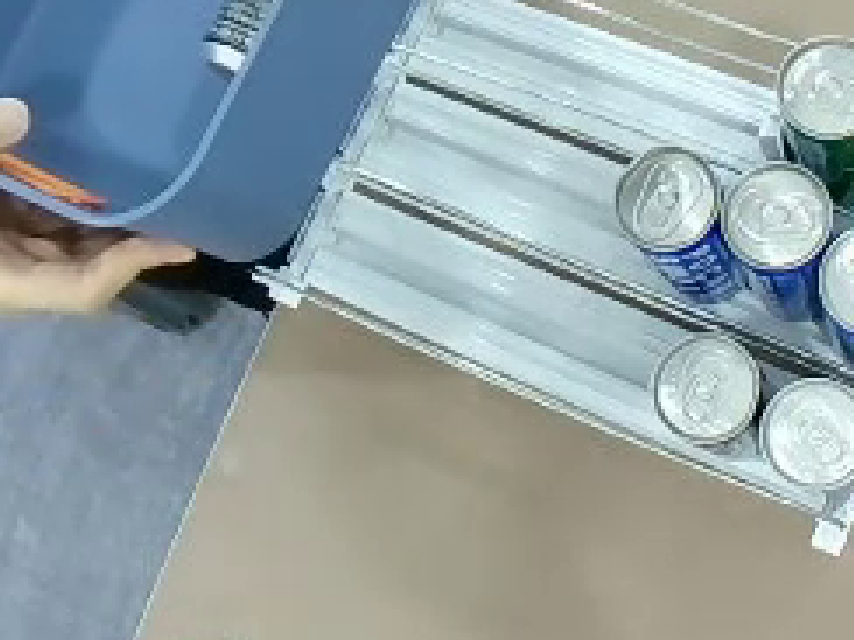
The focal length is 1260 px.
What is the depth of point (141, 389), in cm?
179.9
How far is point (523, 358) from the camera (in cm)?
72.8
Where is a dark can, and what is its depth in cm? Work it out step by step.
Pixel: (670, 190)
Edges: (631, 239), (719, 217)
Size in pixels = √((719 − 631)² + (239 − 217)²) = 91 px
Actual size ≈ 4.2 cm
Distance from the camera = focal length × actual size ÷ size in pixels = 1260 × 4.2 ÷ 91 = 58.2 cm
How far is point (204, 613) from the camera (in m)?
0.745
